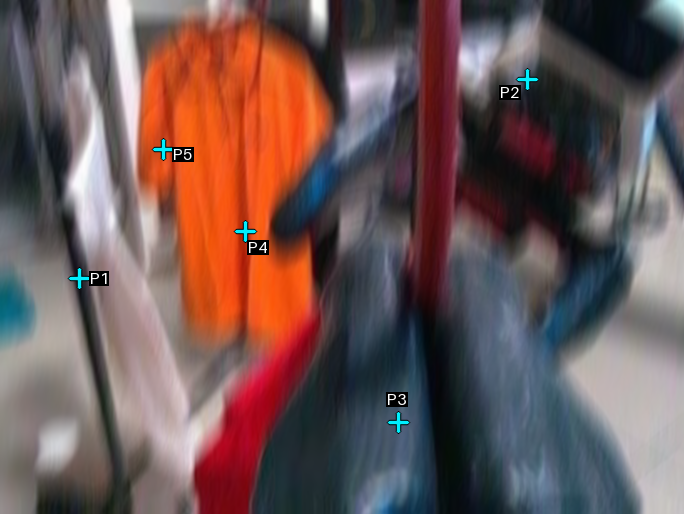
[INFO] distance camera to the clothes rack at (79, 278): 98.4 centimeters.
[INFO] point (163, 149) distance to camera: 130.8 centimeters.
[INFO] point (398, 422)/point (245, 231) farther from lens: Point (245, 231).
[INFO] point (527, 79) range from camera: 21.1 centimeters.
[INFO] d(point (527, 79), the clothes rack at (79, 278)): 89.1 centimeters.
